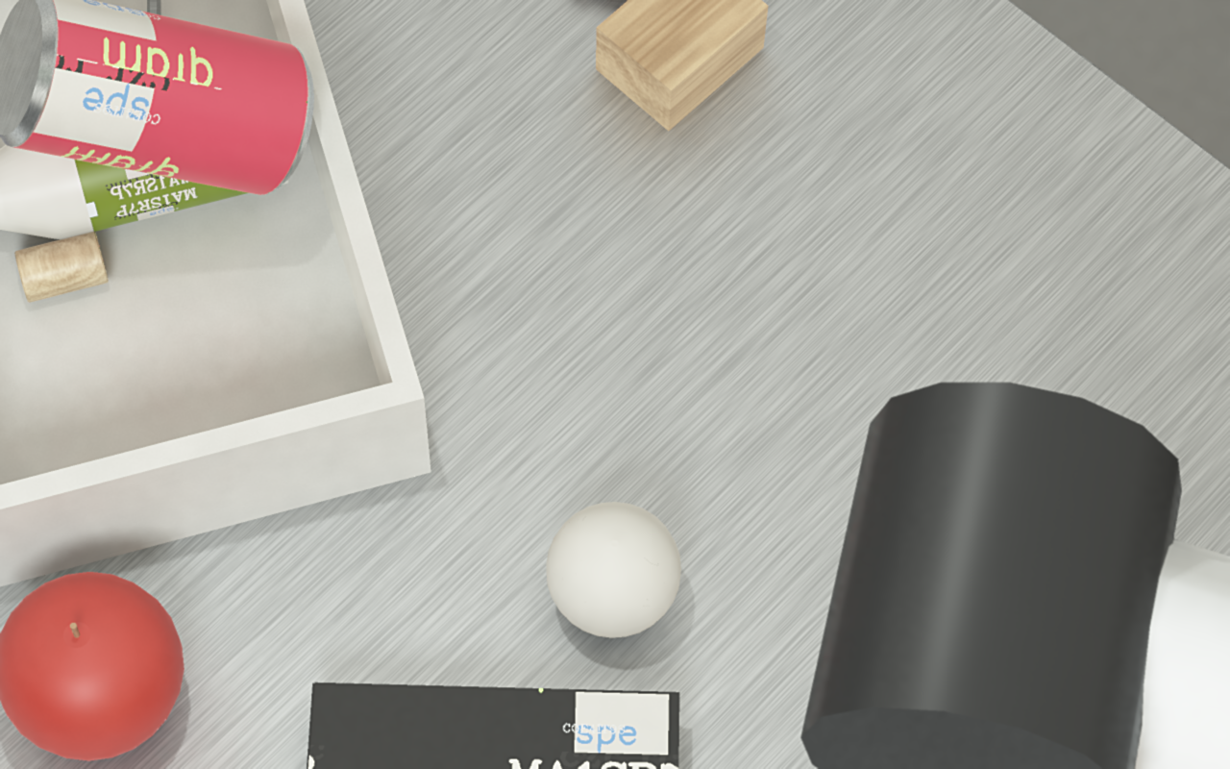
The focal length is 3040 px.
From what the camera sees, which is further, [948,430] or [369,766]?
[369,766]

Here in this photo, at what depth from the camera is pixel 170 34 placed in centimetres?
125.7

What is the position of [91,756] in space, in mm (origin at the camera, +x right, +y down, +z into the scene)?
(-212, 150, 1231)

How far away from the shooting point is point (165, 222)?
1372 millimetres

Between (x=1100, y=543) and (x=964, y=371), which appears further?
(x=964, y=371)

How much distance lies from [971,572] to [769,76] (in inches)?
25.72

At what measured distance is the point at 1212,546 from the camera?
4.313ft

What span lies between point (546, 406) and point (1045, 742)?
0.58 metres

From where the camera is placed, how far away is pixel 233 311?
1.35 meters

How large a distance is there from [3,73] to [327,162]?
0.14 metres

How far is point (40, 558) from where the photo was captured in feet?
4.21

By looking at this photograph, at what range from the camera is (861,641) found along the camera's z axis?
2.622 ft

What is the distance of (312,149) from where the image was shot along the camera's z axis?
1374 millimetres

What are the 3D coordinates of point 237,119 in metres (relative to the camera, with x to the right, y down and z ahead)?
(-0.157, -0.110, 1.264)

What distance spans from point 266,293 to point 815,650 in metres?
0.29

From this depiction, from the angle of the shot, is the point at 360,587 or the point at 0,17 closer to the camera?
the point at 360,587

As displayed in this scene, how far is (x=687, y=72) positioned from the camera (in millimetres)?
1372
